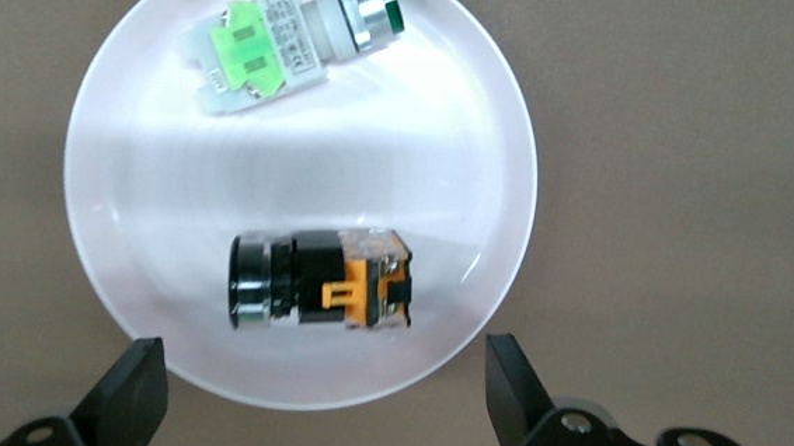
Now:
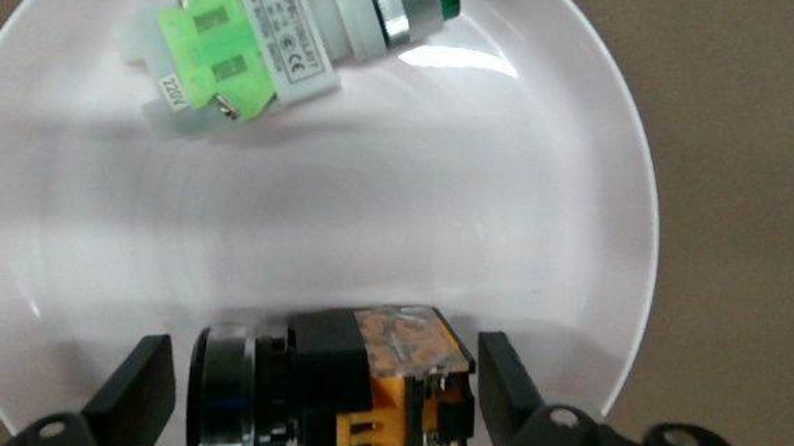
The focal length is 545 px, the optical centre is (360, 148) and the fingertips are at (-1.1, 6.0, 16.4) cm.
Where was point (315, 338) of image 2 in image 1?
[309, 241]
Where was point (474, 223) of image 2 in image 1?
[420, 173]
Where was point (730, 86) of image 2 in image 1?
[596, 77]
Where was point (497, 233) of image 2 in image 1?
[436, 180]
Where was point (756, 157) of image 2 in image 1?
[615, 126]
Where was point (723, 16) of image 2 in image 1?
[591, 29]
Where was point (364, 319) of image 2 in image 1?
[343, 234]
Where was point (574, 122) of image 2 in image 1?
[486, 104]
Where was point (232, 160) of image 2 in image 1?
[255, 127]
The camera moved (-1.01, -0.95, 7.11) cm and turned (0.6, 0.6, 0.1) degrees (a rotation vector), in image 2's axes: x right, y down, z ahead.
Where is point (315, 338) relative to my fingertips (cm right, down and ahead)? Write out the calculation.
Same point in image 1: (309, 241)
Lens distortion: small
Corrected for the turn = (309, 241) rotated by (-0.6, -0.6, -0.1) degrees = (303, 247)
Parallax in y = 247 - 338 = -91 px
Pixels from centre = 247 - 148 = 99 px
Depth = (focal length * move down - pixels from centre * move ahead) / parallax = (545 * (-0.95) - 99 * 7.11) / (-91) = (-517.75 - 703.89) / (-91) = -1221.64 / (-91) = 13.4 cm
Right of the camera = (x - centre x) * depth / focal length = (315 - 360) * 13.4 / 545 = -1.1 cm
Down from the camera = (y - centre y) * depth / focal length = (338 - 148) * 13.4 / 545 = 4.7 cm
From the fingertips = (right, down, depth) - fingertips = (-1.1, 4.7, 13.4) - (-1.1, 6.0, 16.4) = (0.0, -1.3, -3.0) cm
Between the fingers? maybe
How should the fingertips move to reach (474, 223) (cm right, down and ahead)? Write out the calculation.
Same point in image 1: (420, 173)
Lens distortion: small
Corrected for the turn = (420, 173) rotated by (-0.6, -0.6, -0.1) degrees = (414, 179)
Parallax in x = 414 - 474 = -60 px
Pixels from centre = 414 - 360 = 54 px
Depth = (focal length * move right - pixels from centre * move ahead) / parallax = (545 * (-1.01) - 54 * 7.11) / (-60) = (-550.45 - 383.94) / (-60) = -934.39 / (-60) = 15.6 cm
Right of the camera = (x - centre x) * depth / focal length = (474 - 360) * 15.6 / 545 = 3.3 cm
Down from the camera = (y - centre y) * depth / focal length = (223 - 148) * 15.6 / 545 = 2.1 cm
From the fingertips = (right, down, depth) - fingertips = (3.3, 2.1, 15.6) - (-1.1, 6.0, 16.4) = (4.4, -3.9, -0.8) cm
Between the fingers? no
